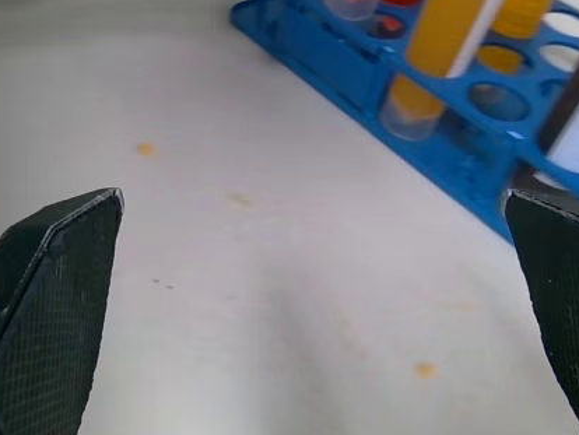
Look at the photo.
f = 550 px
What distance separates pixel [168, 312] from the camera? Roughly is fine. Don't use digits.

Twenty centimetres.

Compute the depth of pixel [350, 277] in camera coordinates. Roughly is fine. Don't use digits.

Twenty-two centimetres.

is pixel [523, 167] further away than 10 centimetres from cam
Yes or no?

Yes.

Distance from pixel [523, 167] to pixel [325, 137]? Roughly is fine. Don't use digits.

Nine centimetres.

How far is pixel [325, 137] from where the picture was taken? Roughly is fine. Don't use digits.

Twenty-seven centimetres.

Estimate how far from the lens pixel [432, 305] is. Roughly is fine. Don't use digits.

Twenty-two centimetres.

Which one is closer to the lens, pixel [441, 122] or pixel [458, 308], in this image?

Pixel [458, 308].

